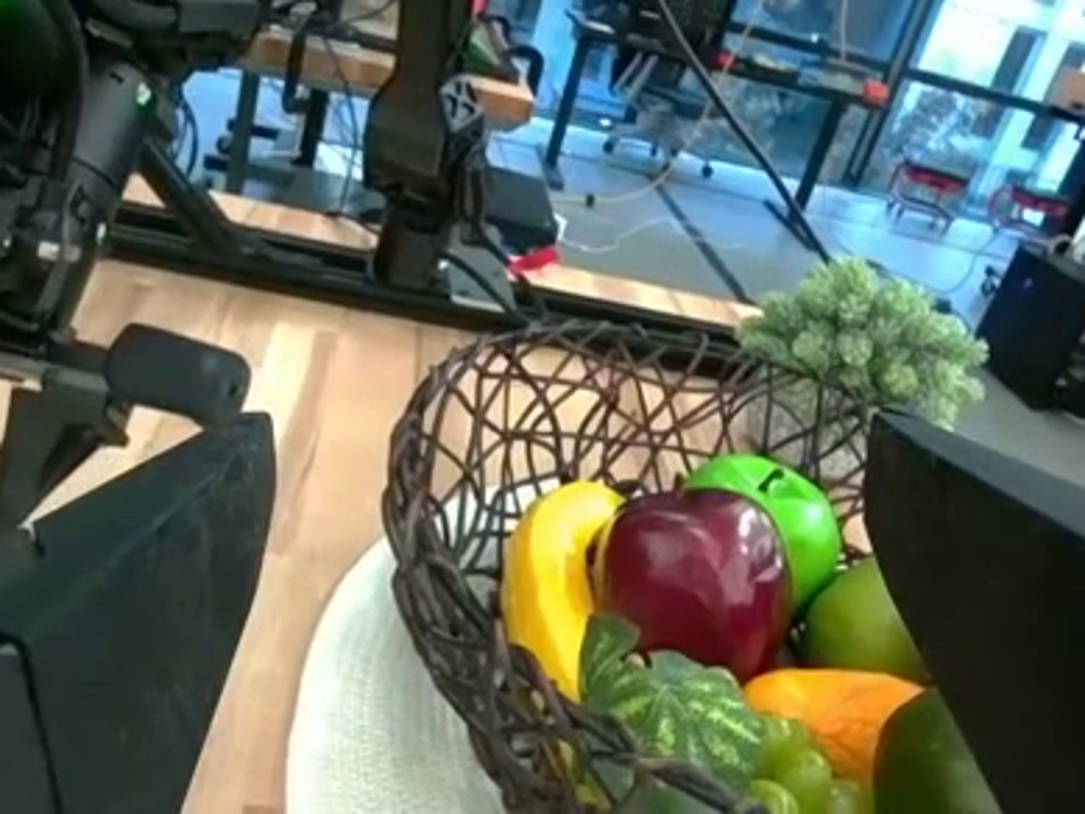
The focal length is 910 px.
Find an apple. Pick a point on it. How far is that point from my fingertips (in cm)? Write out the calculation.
Where the fingertips would meet: at (589, 462), depth ≈ 10.9 cm
Apple: at (690, 558), depth ≈ 34.1 cm
Ahead = object depth - fingertip depth = 34.1 - 10.9 = 23.2 cm
Right of the fingertips ≈ 6.1 cm
Down from the fingertips ≈ 7.6 cm
Distance = √(ahead² + right² + down²) = √(23.2² + 6.1² + 7.6²) = 25.2 cm
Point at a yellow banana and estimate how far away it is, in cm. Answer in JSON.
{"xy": [548, 595], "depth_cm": 36.4}
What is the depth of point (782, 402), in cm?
57.7
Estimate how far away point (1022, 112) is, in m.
4.49
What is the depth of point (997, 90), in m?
4.50
